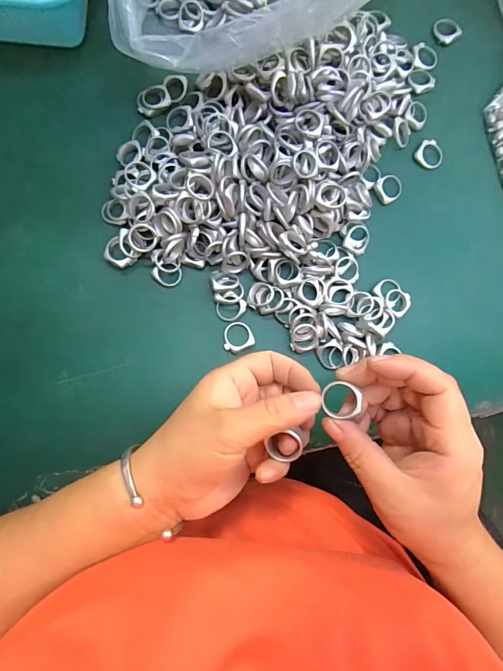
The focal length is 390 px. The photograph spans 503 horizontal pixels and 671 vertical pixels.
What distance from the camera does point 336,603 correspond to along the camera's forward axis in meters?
0.201

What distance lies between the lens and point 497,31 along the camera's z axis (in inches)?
13.82

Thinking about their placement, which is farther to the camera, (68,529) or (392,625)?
(68,529)

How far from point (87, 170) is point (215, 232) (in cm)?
11.6

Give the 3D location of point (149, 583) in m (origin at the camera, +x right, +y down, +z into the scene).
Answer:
(-0.051, 0.124, 0.196)

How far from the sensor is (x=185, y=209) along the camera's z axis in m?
0.290

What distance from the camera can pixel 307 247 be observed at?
11.68 inches

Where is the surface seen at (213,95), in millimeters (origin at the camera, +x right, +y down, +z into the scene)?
(-31, -195, 320)

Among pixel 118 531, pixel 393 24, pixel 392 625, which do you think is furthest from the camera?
pixel 393 24

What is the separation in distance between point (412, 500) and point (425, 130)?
300 mm

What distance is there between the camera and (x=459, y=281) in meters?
0.324

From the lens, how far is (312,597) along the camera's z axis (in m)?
0.205

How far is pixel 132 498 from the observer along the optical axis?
0.696ft

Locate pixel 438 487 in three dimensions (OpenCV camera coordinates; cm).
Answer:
(9.9, 8.1, 20.9)

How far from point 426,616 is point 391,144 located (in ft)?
1.091

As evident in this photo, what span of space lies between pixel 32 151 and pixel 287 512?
0.344 metres

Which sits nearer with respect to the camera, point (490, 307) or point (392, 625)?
point (392, 625)

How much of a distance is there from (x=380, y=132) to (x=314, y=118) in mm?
64

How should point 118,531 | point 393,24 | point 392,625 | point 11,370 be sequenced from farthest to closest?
point 393,24 > point 11,370 > point 118,531 > point 392,625

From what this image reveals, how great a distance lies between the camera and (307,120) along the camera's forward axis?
306 millimetres

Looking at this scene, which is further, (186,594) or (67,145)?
(67,145)

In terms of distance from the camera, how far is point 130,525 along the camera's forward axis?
216 millimetres

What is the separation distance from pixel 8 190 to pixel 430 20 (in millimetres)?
390
